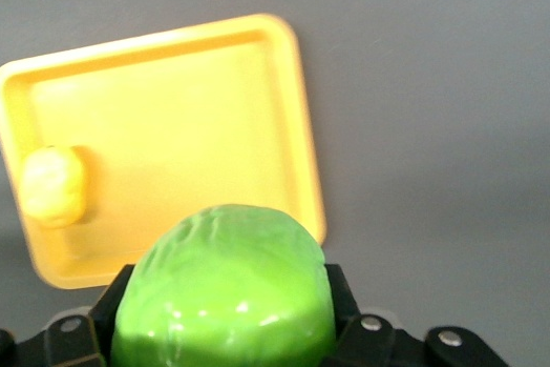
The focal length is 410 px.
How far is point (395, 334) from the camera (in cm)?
10.8
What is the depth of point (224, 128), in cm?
45.0
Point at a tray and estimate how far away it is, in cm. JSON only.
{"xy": [165, 131], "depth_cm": 45.5}
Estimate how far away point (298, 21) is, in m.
0.428
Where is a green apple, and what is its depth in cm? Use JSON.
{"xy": [221, 303], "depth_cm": 10.5}
